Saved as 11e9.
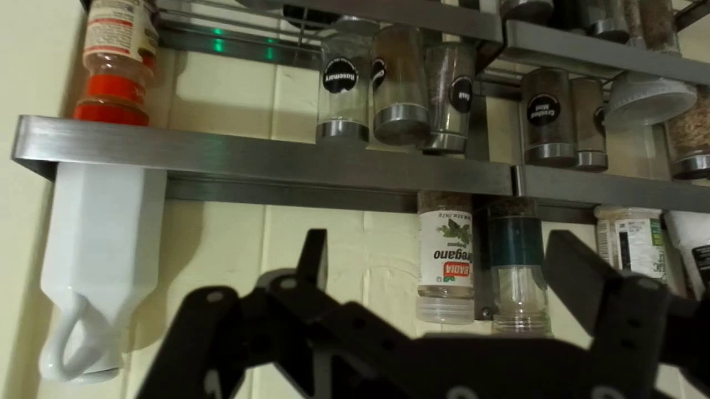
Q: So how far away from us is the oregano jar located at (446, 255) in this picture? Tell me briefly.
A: Looks like 30.9 centimetres.
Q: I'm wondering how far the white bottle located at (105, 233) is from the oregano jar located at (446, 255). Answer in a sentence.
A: I'd say 22.8 centimetres.
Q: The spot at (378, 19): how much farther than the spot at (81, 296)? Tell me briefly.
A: About 6.8 centimetres.
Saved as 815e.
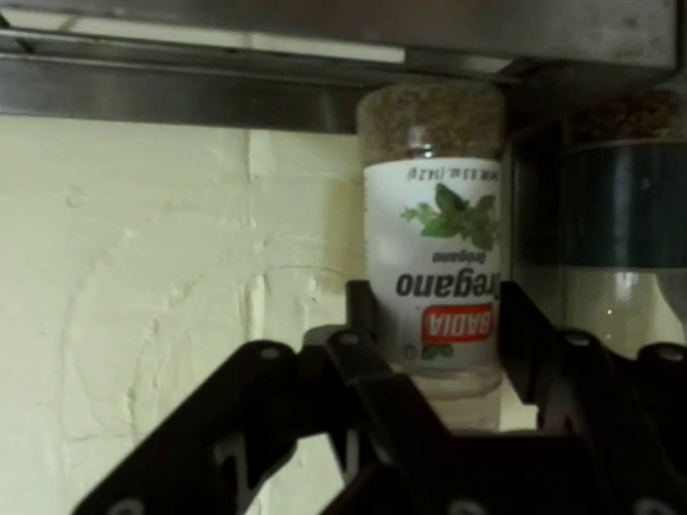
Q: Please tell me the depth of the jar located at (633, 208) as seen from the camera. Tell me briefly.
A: 16.9 centimetres or so.
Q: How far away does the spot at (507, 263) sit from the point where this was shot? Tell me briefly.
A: Close to 21.4 centimetres.
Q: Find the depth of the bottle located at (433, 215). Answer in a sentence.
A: The bottle located at (433, 215) sits about 14.1 centimetres away.
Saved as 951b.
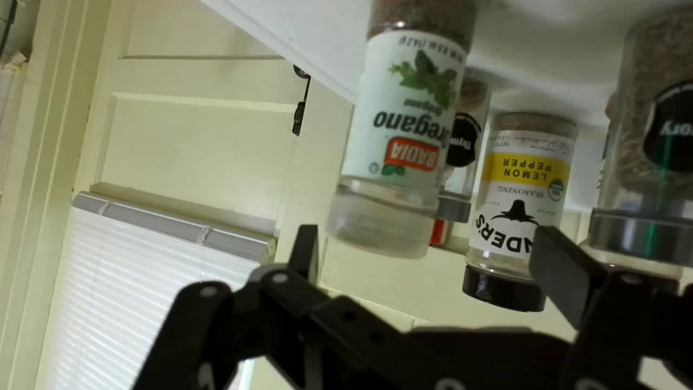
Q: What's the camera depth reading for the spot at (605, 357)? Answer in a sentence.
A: That's 7.7 centimetres.
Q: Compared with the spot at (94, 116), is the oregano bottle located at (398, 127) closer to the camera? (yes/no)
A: yes
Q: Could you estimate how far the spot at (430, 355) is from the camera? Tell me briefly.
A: Roughly 7.6 centimetres.
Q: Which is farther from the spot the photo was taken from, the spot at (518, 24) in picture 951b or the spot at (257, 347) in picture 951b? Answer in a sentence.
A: I'd go with the spot at (518, 24) in picture 951b.
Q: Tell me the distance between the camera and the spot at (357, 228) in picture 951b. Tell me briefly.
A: Around 15.6 centimetres.
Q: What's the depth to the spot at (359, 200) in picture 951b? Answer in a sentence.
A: Its depth is about 15.5 centimetres.
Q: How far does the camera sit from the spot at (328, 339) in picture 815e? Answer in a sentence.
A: It's roughly 12.6 centimetres from the lens.
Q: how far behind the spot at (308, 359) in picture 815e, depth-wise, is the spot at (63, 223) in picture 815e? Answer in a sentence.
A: Depth difference is 4.2 centimetres.
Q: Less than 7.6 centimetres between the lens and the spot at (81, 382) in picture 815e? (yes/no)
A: no
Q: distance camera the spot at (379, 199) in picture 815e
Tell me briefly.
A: 15.0 centimetres.
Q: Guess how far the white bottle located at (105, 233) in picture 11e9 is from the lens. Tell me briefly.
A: About 24.2 centimetres from the camera.
